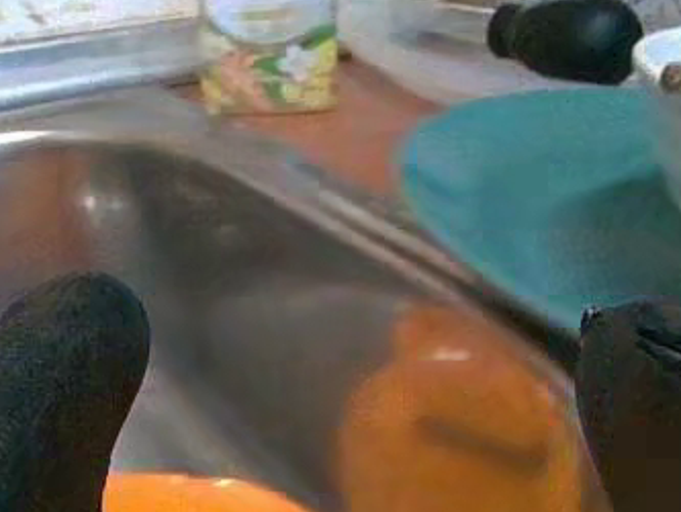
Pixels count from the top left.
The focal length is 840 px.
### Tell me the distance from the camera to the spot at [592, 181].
roughly 0.296m

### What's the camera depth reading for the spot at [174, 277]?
roughly 0.401m

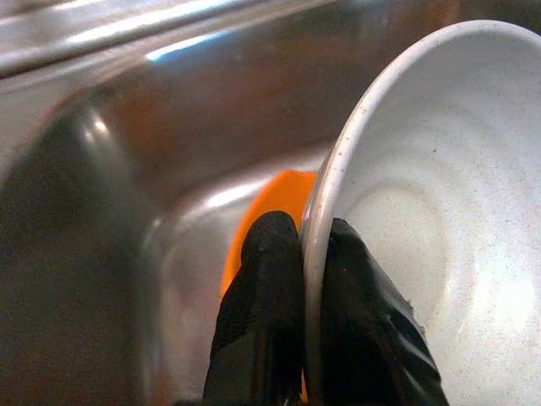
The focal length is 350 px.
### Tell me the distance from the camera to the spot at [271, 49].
roughly 0.263m

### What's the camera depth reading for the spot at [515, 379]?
roughly 0.138m

